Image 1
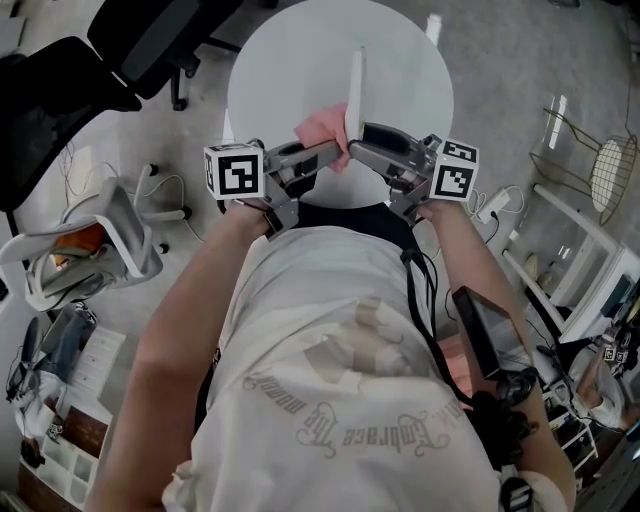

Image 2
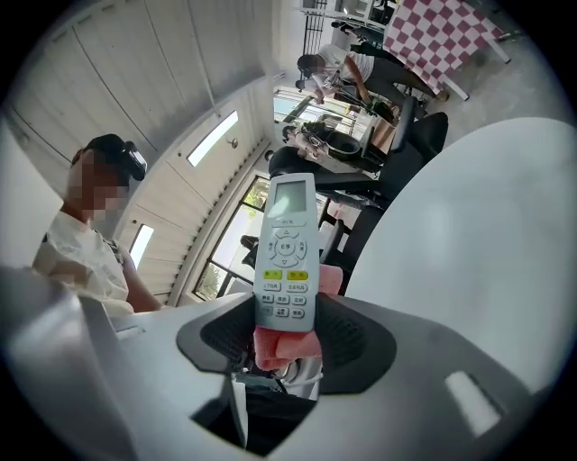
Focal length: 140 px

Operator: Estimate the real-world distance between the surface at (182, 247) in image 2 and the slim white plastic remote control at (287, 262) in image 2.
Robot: About 329.2 cm, straight-line.
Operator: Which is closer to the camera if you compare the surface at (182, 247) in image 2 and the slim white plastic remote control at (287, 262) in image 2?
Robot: The slim white plastic remote control at (287, 262) in image 2, I think.
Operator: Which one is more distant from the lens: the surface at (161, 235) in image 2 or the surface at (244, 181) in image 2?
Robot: The surface at (244, 181) in image 2, I'd say.
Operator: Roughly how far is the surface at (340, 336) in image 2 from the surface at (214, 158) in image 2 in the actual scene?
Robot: roughly 310.8 cm
